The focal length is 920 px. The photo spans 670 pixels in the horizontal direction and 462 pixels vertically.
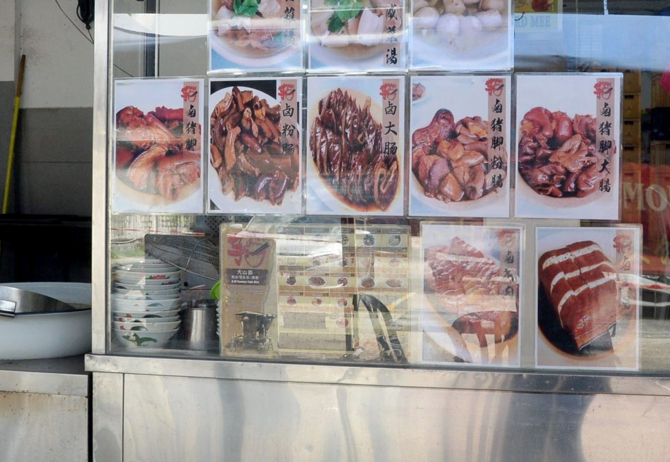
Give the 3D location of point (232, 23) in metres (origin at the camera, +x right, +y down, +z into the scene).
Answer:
(-0.28, -0.56, 2.47)

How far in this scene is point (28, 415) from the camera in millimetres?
2503

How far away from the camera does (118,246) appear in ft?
8.25

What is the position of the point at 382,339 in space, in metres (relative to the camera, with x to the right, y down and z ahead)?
(0.12, 0.28, 2.44)

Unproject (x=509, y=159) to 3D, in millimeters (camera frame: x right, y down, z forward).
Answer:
(443, -183, 2351)

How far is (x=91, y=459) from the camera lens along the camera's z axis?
2509mm

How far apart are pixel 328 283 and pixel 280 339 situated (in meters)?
0.20

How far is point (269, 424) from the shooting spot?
243 centimetres

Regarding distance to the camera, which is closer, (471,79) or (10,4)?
(471,79)

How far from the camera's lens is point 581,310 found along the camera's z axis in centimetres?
236

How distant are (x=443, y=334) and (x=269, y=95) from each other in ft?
2.55

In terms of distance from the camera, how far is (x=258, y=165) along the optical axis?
97.0 inches

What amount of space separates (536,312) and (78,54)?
4.07m

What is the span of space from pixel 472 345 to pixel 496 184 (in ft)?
1.36

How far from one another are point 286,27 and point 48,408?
121 cm

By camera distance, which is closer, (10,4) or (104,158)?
(104,158)

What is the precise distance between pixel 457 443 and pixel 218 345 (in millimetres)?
689

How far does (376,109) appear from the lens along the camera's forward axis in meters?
2.40

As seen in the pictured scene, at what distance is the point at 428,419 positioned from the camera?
237 cm

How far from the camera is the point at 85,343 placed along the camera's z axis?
2748 millimetres

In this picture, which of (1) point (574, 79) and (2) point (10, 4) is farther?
(2) point (10, 4)
